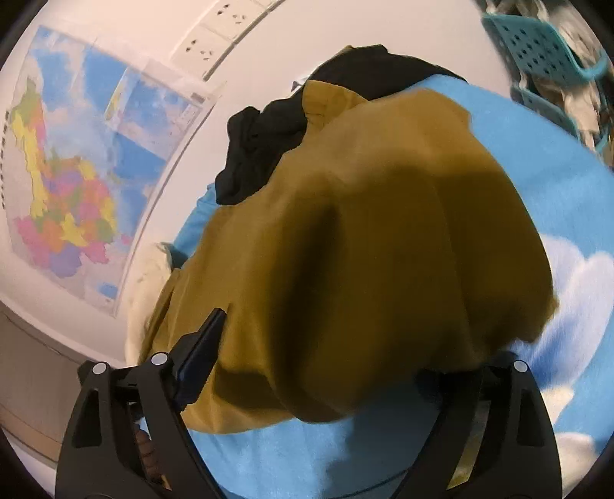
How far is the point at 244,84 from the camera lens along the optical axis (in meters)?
0.353

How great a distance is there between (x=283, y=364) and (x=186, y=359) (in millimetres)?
36

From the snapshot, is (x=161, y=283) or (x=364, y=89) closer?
(x=364, y=89)

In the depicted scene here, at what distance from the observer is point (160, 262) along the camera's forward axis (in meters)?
0.482

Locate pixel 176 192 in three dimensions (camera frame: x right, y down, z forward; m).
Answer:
(-0.283, -0.126, 0.455)

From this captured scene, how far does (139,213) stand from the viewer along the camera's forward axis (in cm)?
45.5

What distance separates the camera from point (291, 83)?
0.364 metres

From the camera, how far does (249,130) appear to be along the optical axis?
1.035 ft

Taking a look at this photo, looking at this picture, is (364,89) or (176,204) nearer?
(364,89)

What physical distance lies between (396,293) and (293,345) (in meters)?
0.039

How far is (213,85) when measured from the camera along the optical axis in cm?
33.3

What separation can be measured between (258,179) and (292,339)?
28.6 cm

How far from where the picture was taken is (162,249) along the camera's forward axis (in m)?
0.491

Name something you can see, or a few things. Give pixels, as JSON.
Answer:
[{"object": "full wall map", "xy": [65, 184]}]

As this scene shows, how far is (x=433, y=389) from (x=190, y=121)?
1.609ft

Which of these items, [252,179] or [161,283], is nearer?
[252,179]

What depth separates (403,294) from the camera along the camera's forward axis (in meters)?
0.060

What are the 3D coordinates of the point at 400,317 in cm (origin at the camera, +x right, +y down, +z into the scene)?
(2.6, 1.9, 6.1)
